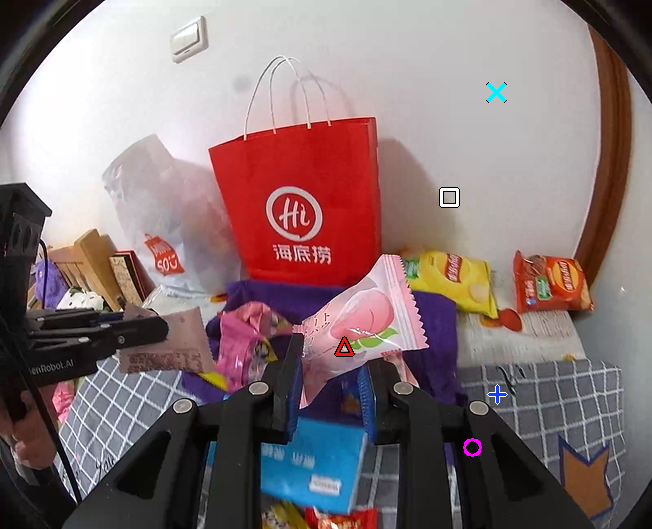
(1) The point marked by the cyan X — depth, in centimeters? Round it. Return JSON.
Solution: {"estimate_cm": 24}
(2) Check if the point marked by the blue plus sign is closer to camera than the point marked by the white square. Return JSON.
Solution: {"estimate": true}
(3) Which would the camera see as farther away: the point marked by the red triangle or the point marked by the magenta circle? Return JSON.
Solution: {"estimate": "point marked by the red triangle"}
